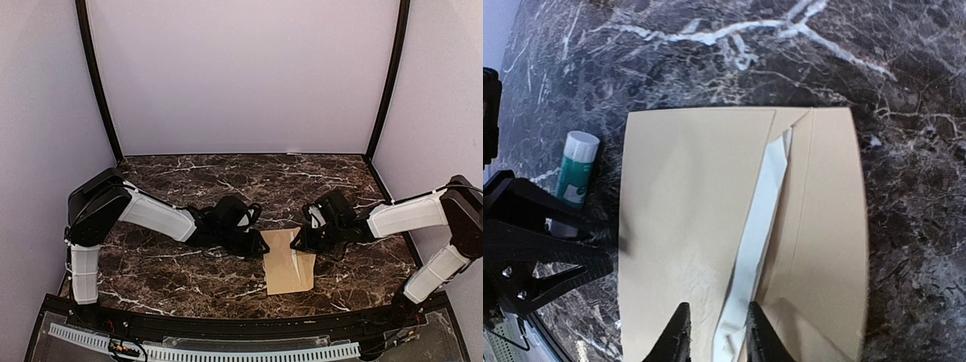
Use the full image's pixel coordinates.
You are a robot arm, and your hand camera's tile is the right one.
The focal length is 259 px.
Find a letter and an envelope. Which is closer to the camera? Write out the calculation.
Letter: at (759, 219), depth ≈ 10.4 cm
Envelope: at (680, 196), depth ≈ 12.8 cm
Compare the depths: 10.4 < 12.8
Answer: letter
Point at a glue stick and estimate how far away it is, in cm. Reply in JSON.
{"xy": [577, 177], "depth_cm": 15.9}
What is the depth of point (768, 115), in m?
0.104
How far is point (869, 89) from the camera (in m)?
0.082
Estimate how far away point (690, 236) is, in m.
0.124
